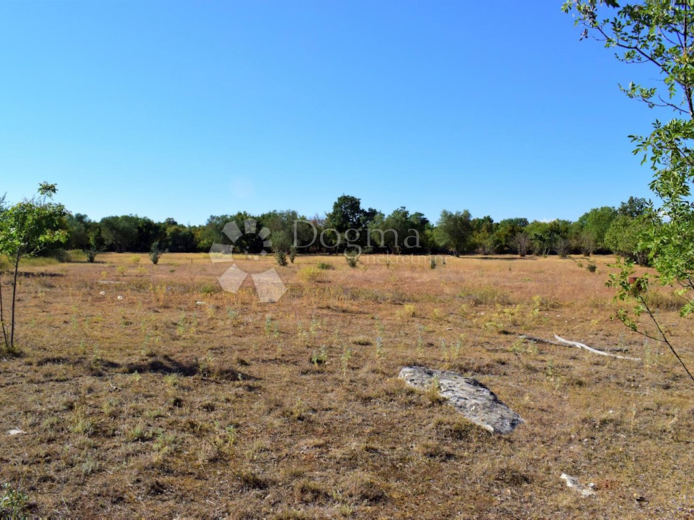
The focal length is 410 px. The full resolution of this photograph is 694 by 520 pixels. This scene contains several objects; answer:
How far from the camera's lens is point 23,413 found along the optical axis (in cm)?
492

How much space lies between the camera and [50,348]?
7884mm

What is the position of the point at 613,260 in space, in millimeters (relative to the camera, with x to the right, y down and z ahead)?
(26572, 99, 41931)

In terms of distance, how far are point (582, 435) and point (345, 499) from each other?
335 centimetres

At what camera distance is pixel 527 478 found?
4.24 meters

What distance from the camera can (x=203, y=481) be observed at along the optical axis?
12.6 ft

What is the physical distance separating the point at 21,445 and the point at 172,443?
1.53 meters

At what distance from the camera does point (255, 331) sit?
1046 centimetres

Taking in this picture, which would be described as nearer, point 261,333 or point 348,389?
point 348,389

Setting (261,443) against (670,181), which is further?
(261,443)

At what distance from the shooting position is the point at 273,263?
36068 mm

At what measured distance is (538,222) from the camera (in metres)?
77.4

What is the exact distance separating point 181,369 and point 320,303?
27.1 ft

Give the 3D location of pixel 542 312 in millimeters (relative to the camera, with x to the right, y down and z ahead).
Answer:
(6781, 1827, 14531)

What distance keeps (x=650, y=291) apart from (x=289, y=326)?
43.2 ft

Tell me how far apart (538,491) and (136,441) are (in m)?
4.26

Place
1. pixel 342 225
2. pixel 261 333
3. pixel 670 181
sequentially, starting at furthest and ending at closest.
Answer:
pixel 342 225 > pixel 261 333 > pixel 670 181

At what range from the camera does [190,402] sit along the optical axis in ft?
18.6

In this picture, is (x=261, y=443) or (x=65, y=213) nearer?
(x=261, y=443)

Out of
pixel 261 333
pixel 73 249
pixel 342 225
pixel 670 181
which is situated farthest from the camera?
pixel 342 225

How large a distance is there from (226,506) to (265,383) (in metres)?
3.20

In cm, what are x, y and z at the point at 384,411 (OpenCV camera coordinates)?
(52, 213, 576)

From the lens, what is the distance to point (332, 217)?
6689 centimetres
